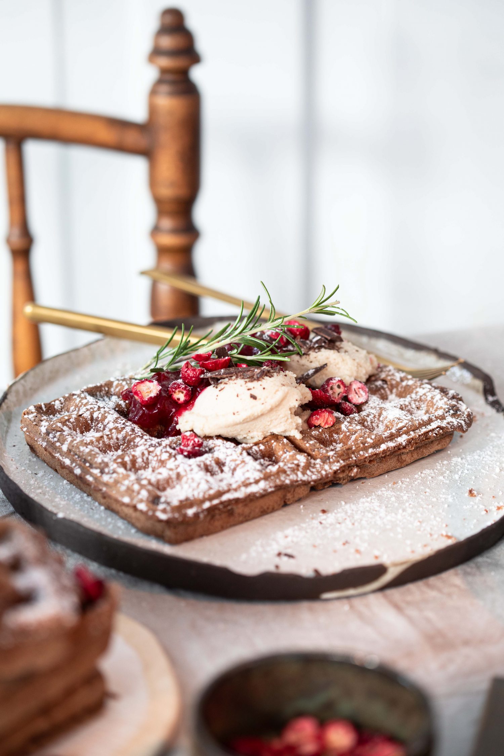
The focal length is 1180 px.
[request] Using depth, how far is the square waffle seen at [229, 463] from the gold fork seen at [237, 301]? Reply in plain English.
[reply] About 0.174 metres, straight-line.
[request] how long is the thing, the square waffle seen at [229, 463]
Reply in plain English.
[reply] About 0.184 metres, I think.
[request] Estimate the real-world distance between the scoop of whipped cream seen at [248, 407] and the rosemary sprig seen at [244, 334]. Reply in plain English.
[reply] Best guess: 0.045 metres.
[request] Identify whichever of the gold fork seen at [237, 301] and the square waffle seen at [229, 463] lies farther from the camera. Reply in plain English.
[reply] The gold fork is farther.
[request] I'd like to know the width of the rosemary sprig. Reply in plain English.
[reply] 0.031 metres or so.
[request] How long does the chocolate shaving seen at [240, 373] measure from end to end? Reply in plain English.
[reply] 0.033 metres.
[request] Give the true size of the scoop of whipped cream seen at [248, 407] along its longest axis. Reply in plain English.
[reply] Estimated 0.060 metres.
